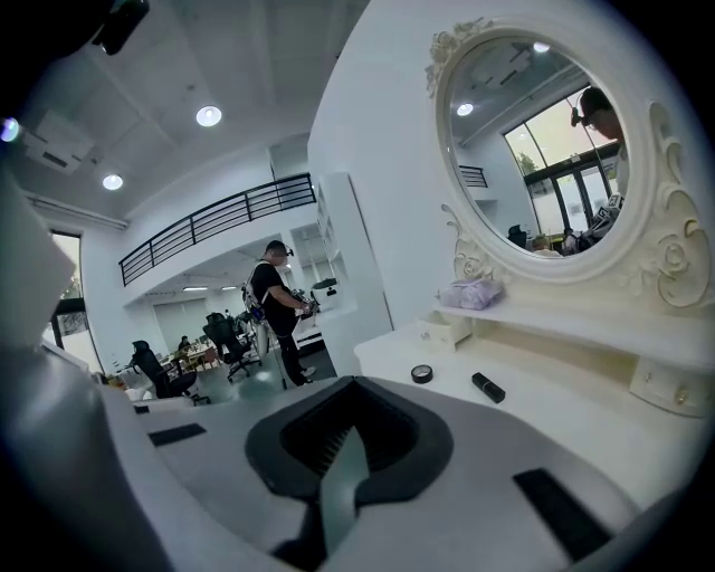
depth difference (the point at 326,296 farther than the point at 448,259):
6.9ft
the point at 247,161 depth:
10.0ft
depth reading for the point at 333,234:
4.5ft
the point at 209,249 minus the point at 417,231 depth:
7.2ft
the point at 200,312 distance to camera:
12.9ft
